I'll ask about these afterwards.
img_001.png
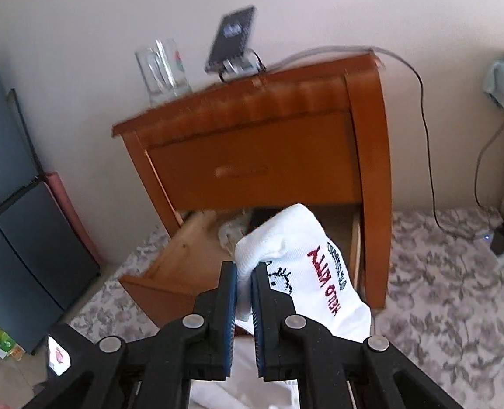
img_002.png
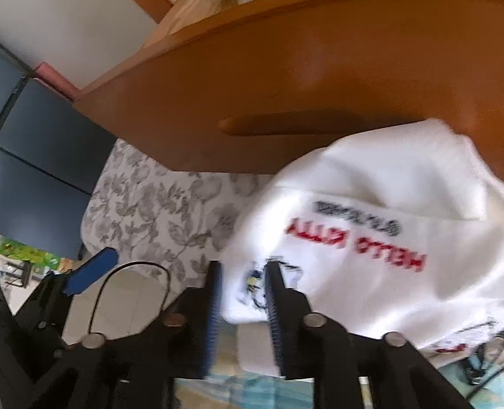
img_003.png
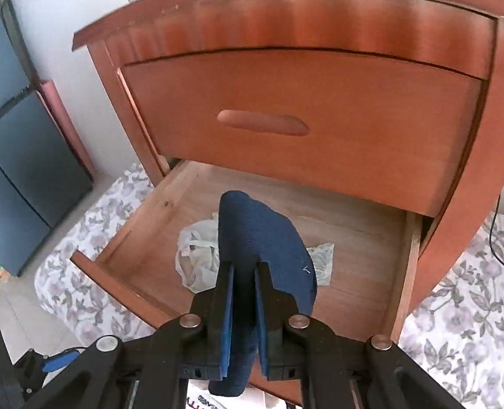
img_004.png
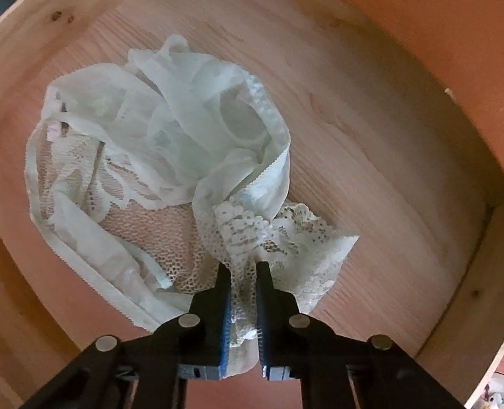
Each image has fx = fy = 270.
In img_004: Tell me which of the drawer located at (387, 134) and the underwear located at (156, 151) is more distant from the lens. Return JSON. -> {"estimate": "drawer"}
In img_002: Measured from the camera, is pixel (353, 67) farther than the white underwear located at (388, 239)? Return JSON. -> {"estimate": false}
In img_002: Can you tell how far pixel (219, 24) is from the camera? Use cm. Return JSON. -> {"estimate_cm": 9.5}
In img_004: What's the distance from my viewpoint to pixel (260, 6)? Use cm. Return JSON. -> {"estimate_cm": 15.2}
